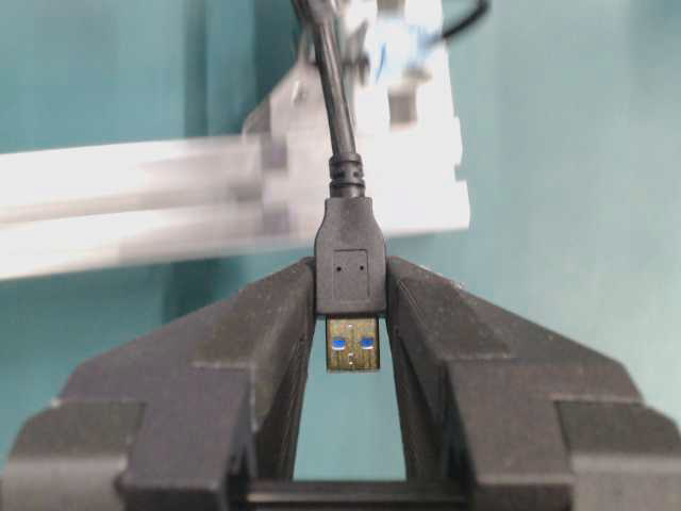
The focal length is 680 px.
- depth from camera for point <400, 133>
Roughly is fine. Spell it out.
- One hundred eighty-eight millimetres.
- depth from camera for point <266, 268>
Roughly is fine. Spell it out.
- Two hundred twelve millimetres.
- depth from camera for point <393, 424>
Roughly is fine. Spell it out.
- Two hundred seventeen millimetres.
